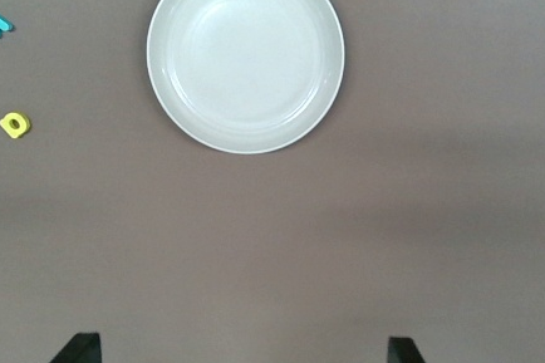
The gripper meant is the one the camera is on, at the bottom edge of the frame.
Left or right of the gripper: the beige plate at x=245, y=54?
A: right B: left

B

Ignoring left-right and up-down, how far ahead of the fingers along the approach axis is the beige plate at x=245, y=54?
A: 36.2 cm B: 12.8 cm C: 21.6 cm D: 7.6 cm

A

The beige plate at x=245, y=54 - up or down from the gripper's centerline in the wrist image?
A: down B: up

B

